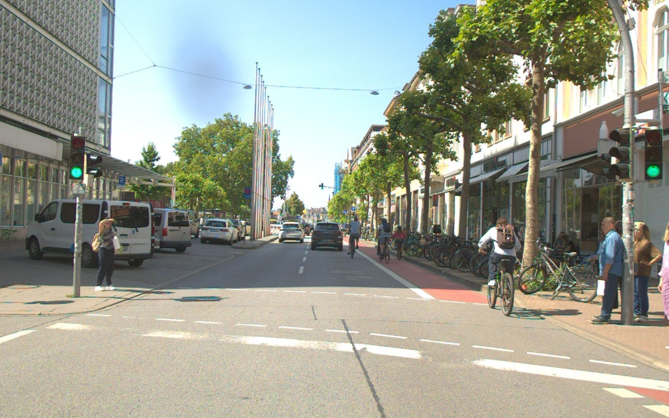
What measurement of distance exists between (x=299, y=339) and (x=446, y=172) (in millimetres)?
42224

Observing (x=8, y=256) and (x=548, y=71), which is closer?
(x=548, y=71)

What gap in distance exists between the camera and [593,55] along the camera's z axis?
544 inches

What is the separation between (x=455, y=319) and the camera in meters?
10.6

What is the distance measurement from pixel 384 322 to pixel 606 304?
3.91 meters

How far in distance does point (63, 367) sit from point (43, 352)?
0.98 meters

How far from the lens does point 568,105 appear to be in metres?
26.6

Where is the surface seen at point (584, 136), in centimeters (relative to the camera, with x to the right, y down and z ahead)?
(961, -264, 2482)

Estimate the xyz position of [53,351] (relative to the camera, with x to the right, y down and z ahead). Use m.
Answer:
(-3.29, 1.60, 7.45)

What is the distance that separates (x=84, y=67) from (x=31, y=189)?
738 centimetres

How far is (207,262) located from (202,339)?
621 inches

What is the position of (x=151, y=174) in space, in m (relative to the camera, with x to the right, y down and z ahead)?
(-12.82, -2.29, 44.79)

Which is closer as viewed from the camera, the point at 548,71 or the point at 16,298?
the point at 16,298

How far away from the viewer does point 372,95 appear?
1535 inches

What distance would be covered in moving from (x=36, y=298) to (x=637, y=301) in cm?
1128

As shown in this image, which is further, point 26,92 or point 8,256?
point 26,92

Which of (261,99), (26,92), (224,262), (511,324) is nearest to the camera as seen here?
(511,324)

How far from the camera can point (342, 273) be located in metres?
19.3

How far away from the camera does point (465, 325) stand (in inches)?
394

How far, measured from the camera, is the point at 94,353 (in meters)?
7.32

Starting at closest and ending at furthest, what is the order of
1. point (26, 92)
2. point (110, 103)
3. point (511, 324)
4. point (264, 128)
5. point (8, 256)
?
point (511, 324), point (8, 256), point (26, 92), point (110, 103), point (264, 128)

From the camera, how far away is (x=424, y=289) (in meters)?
15.6

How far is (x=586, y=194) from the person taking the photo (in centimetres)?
2703
